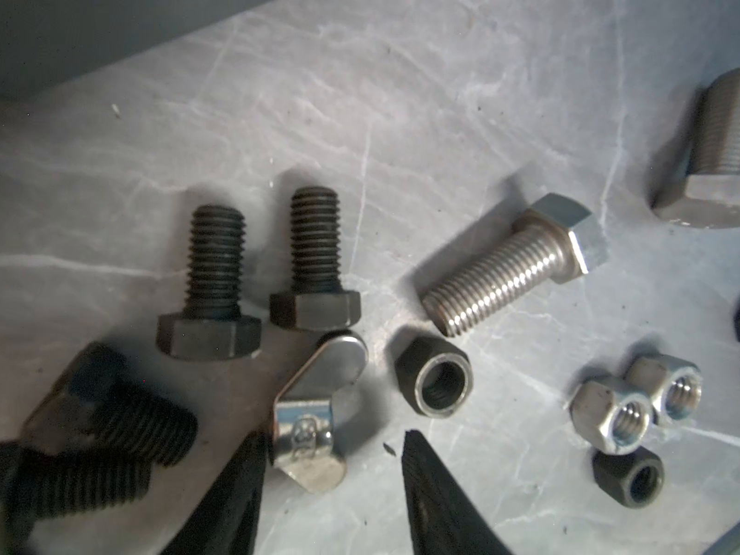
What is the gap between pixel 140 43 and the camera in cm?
6.5

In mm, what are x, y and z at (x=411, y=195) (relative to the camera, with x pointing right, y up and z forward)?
(12, 24, 99)

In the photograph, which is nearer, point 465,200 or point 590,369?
point 465,200

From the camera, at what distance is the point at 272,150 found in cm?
8.4

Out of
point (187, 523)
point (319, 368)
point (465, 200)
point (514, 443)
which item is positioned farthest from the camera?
point (514, 443)

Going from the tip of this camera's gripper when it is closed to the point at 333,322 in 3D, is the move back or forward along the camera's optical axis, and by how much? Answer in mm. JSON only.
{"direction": "back", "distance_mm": 20}

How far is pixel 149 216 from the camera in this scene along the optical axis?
0.08 metres

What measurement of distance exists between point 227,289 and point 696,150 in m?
0.17

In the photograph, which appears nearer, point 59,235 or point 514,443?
point 59,235

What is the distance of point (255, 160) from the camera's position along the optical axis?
8.3 cm

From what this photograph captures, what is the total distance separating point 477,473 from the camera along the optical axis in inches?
4.93

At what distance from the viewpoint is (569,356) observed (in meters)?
0.13

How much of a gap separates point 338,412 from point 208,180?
0.253 ft

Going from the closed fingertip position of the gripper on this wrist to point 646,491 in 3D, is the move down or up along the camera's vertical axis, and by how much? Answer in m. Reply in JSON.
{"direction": "down", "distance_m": 0.031}

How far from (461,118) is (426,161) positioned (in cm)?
1.7

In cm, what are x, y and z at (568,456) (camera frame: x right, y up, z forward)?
(8.1, -6.9, 14.0)

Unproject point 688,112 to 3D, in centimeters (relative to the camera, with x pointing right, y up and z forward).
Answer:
(11.9, 5.8, 13.1)

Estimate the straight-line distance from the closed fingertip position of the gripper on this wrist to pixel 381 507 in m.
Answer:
0.04

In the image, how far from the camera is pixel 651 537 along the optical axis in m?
0.17

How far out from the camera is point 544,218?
3.78 inches

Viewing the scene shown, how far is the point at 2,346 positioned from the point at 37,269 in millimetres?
21

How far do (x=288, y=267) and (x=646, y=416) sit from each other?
0.14 meters

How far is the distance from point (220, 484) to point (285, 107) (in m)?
0.09

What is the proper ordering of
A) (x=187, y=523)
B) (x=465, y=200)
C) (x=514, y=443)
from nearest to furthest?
(x=187, y=523) < (x=465, y=200) < (x=514, y=443)

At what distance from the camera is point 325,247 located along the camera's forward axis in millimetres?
79

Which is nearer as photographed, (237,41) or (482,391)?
(237,41)

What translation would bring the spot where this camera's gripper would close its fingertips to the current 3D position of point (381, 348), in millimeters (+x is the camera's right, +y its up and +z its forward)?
(15, 28, 10)
